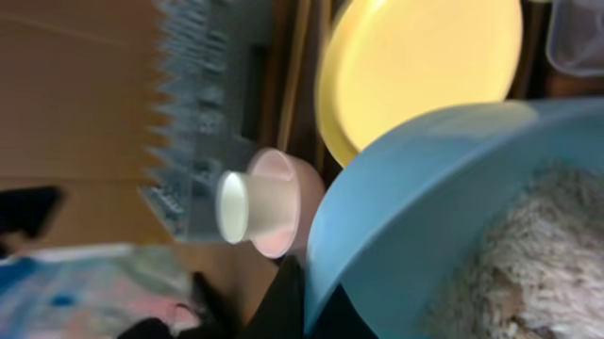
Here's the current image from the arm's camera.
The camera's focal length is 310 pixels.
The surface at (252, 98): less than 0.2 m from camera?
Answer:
No
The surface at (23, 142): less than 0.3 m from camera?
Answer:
No
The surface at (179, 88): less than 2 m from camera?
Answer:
Yes
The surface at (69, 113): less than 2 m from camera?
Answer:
Yes
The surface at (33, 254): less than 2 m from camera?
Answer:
Yes
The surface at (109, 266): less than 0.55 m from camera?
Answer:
No
